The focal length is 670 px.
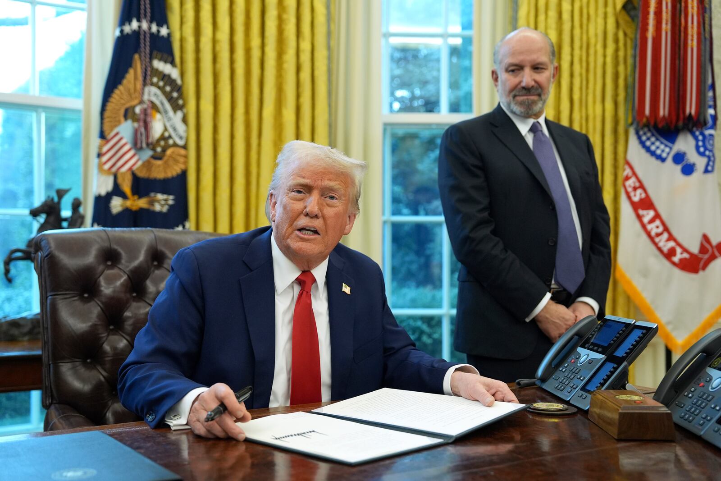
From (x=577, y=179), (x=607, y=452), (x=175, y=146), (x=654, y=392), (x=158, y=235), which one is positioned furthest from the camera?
(x=175, y=146)

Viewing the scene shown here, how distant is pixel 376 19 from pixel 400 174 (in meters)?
0.89

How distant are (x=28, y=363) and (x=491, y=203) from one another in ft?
6.03

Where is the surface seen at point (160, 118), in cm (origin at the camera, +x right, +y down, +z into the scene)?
(-99, -60, 331)

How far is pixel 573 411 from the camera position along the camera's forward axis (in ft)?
4.59

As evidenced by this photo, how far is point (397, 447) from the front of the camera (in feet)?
3.56

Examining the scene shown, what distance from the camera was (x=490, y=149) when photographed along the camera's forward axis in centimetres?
253

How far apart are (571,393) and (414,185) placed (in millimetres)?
2600

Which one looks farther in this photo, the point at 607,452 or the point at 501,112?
the point at 501,112

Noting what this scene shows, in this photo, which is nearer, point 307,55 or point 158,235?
point 158,235

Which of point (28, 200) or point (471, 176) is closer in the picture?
point (471, 176)

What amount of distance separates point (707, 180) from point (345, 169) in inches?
104

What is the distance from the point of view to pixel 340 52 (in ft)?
12.1

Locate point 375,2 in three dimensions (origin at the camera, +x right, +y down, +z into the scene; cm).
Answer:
(8, -132, 372)

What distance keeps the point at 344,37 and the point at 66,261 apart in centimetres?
220

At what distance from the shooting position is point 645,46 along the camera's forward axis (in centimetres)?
356

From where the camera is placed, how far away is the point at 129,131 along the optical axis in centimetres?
325

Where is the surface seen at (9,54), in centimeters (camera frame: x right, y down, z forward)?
(-175, -93, 336)

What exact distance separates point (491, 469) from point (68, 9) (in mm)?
3357

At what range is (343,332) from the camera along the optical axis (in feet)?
5.71

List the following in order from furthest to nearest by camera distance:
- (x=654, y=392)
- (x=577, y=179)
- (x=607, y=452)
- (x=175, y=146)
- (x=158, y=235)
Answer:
(x=175, y=146)
(x=577, y=179)
(x=158, y=235)
(x=654, y=392)
(x=607, y=452)

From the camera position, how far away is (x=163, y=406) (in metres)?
1.29

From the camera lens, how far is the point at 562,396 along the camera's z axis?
1.51 meters
